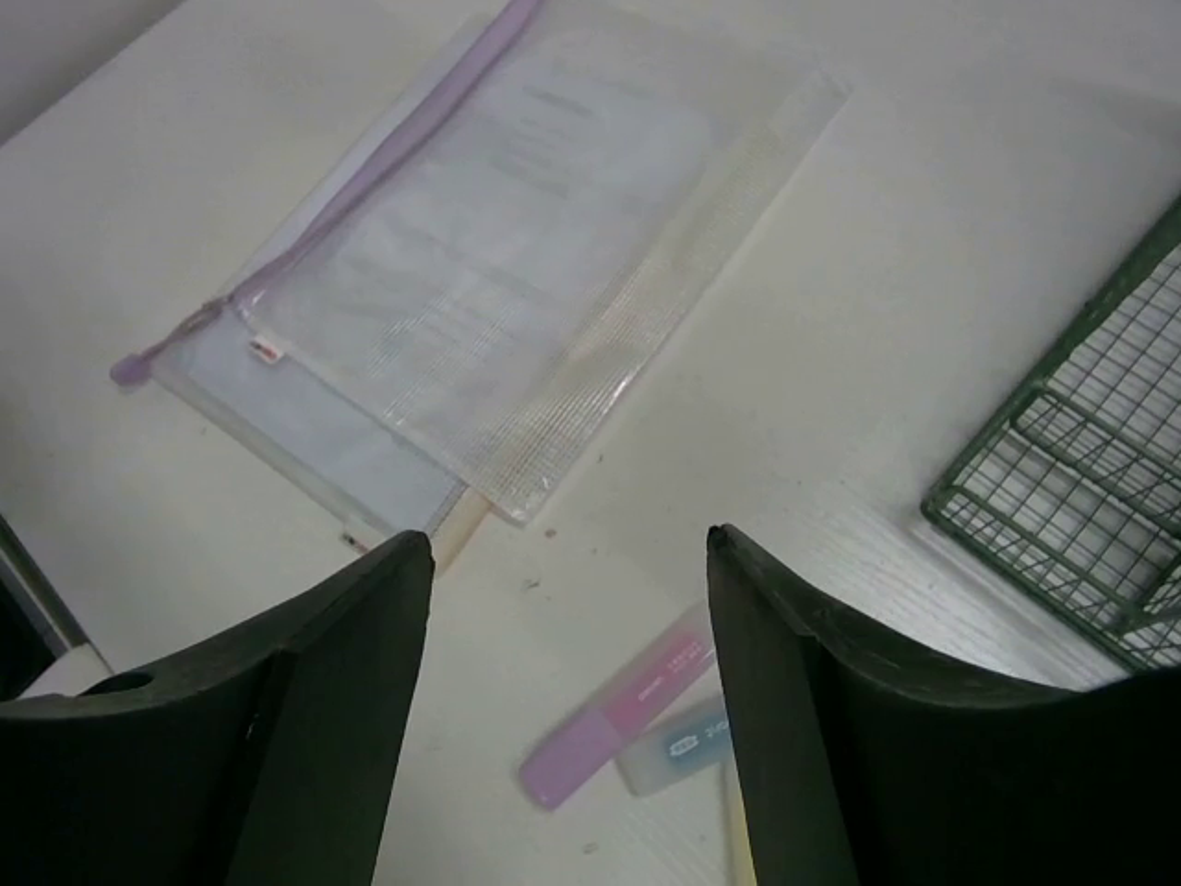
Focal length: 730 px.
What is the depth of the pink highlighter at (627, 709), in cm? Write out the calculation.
Real size ≈ 2.5 cm
Edges: (606, 686), (644, 728)
Size in the image = √((644 − 606)² + (728 − 686)²) = 57 px
Distance from the camera = focal length × real size / size in the image = 730 × 2.5 / 57 = 32.0 cm
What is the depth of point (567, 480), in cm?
38.1
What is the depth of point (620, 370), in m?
0.40
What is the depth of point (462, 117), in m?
0.48
